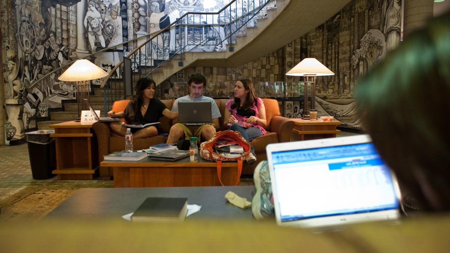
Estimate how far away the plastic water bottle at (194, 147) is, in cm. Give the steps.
Edges: (193, 136), (193, 161)
True size ≈ 20.3 cm
Size in pixels = 161 - 136 = 25 px
Focal length ≈ 310 px
Depth = focal length × true size / size in pixels = 310 × 20.3 / 25 = 251.7 cm
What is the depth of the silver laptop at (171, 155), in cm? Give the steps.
Edges: (148, 155), (189, 155)
True size ≈ 33.6 cm
Size in pixels = 189 - 148 = 41 px
Depth = focal length × true size / size in pixels = 310 × 33.6 / 41 = 254.0 cm
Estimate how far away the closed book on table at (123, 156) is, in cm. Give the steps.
Edges: (103, 156), (147, 156)
True size ≈ 35.2 cm
Size in pixels = 147 - 103 = 44 px
Depth = focal length × true size / size in pixels = 310 × 35.2 / 44 = 248.0 cm
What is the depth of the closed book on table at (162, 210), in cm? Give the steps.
Edges: (133, 213), (186, 213)
True size ≈ 16.4 cm
Size in pixels = 186 - 133 = 53 px
Depth = focal length × true size / size in pixels = 310 × 16.4 / 53 = 95.9 cm
